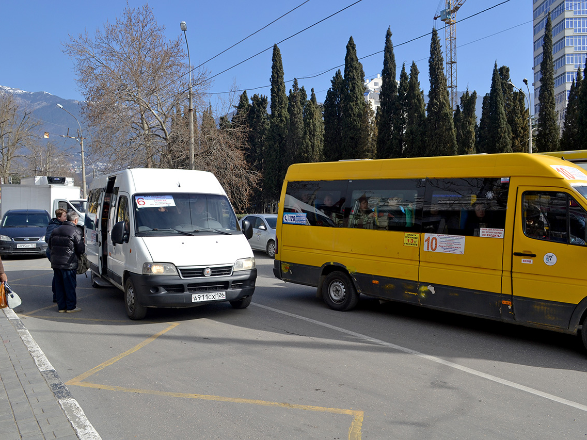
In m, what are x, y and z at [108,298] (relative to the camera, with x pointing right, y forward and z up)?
(-3.88, 10.08, -1.64)

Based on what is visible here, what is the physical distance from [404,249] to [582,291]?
2595mm

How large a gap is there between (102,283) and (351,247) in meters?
5.32

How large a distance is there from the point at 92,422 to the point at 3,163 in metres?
66.9

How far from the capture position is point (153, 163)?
28.5 m

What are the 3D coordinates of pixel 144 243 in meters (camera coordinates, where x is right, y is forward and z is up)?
(-2.38, 7.66, -0.37)

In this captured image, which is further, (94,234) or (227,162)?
(227,162)

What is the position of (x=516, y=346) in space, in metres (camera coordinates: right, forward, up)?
(3.04, 6.57, -1.74)

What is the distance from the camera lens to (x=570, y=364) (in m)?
5.81

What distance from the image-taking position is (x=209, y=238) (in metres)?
8.05

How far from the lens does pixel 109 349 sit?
6363mm

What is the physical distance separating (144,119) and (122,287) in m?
21.7

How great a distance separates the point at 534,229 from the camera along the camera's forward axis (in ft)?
21.1

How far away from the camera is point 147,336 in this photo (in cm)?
703

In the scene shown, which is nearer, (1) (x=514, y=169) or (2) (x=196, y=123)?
(1) (x=514, y=169)

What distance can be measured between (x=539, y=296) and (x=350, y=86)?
32.5 metres

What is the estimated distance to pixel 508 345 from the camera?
6.64m

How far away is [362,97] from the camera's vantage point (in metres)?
36.9

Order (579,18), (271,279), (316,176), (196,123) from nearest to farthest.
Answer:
1. (316,176)
2. (271,279)
3. (196,123)
4. (579,18)

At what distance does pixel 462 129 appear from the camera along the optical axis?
1602 inches

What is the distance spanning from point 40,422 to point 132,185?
5.15 metres

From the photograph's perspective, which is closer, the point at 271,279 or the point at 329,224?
the point at 329,224

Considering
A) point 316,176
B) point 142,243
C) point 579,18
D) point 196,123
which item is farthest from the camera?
point 579,18
